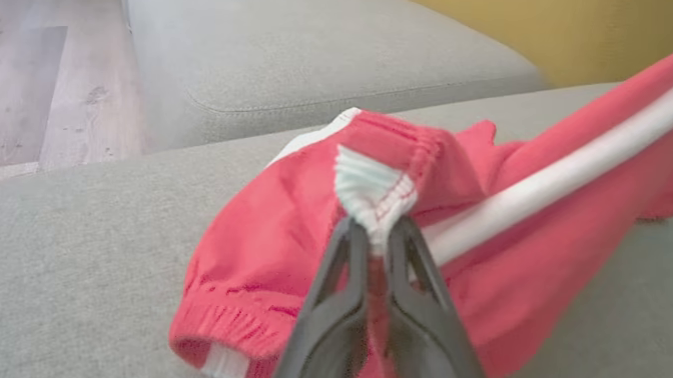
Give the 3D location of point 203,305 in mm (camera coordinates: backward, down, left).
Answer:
(-185, 43, 49)

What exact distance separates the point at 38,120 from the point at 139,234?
122.4 cm

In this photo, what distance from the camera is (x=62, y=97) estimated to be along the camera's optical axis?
1.443 meters

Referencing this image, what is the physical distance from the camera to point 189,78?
0.652 meters

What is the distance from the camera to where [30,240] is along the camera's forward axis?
299mm

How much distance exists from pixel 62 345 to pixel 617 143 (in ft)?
0.800

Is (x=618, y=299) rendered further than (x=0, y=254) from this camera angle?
No

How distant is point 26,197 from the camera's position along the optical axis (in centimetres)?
35.1

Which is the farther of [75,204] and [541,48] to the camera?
[541,48]

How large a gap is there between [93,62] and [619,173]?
1846 mm

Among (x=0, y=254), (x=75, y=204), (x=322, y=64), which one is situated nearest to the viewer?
(x=0, y=254)

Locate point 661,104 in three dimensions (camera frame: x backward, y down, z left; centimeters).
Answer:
(-17.0, -3.1, -11.9)

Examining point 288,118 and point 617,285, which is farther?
point 288,118

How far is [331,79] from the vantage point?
63.4 cm

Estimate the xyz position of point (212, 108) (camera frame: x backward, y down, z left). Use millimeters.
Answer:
(-594, -96, 146)

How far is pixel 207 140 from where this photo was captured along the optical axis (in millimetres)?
598

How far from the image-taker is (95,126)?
1283 mm

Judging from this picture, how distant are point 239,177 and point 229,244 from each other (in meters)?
0.146

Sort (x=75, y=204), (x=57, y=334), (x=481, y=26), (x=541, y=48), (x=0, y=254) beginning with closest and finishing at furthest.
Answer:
(x=57, y=334) < (x=0, y=254) < (x=75, y=204) < (x=541, y=48) < (x=481, y=26)

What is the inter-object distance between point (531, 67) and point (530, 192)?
712 millimetres

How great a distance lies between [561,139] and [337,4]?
81.2 centimetres

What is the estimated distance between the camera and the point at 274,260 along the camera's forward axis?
0.203 metres

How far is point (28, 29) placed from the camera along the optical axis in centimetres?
201.0
